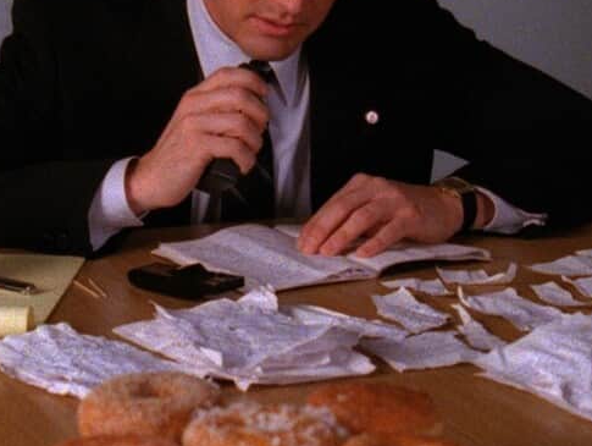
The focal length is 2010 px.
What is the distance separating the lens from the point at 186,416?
4.56 feet

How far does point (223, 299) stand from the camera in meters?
2.00

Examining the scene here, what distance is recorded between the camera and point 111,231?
226cm

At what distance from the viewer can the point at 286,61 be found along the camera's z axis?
8.73 feet

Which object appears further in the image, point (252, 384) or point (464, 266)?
point (464, 266)

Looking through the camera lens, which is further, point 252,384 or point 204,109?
point 204,109

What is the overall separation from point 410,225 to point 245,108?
23 centimetres

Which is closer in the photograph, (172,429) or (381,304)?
(172,429)

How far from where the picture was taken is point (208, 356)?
1788 mm

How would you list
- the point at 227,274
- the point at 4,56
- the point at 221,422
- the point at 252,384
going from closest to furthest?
the point at 221,422, the point at 252,384, the point at 227,274, the point at 4,56

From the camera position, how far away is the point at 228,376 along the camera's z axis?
5.76ft

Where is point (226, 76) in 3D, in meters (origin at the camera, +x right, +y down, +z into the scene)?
(-0.08, -0.16, 2.20)

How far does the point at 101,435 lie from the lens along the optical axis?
1.35 meters

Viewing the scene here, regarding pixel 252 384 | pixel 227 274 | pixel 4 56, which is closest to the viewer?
pixel 252 384

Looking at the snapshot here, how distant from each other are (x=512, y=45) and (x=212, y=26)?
1773mm

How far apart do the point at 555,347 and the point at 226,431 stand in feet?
1.94

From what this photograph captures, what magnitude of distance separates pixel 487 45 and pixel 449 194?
0.49 m

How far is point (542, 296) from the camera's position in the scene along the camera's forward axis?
2.06m

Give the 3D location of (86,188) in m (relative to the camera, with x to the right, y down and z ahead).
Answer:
(-0.23, -0.04, 2.24)

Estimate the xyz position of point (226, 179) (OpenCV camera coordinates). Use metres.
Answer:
(-0.08, -0.05, 2.21)

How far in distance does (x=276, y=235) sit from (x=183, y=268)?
0.58ft

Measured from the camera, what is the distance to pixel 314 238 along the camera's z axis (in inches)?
86.7

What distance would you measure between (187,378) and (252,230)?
0.84 meters
